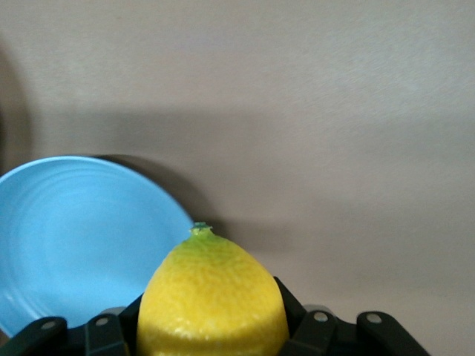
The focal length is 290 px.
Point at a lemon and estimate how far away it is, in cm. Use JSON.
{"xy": [211, 302], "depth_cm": 9.4}
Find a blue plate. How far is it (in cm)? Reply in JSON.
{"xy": [90, 228], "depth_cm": 23.9}
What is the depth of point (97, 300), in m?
0.26
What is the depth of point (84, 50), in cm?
20.9
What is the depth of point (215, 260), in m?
0.11
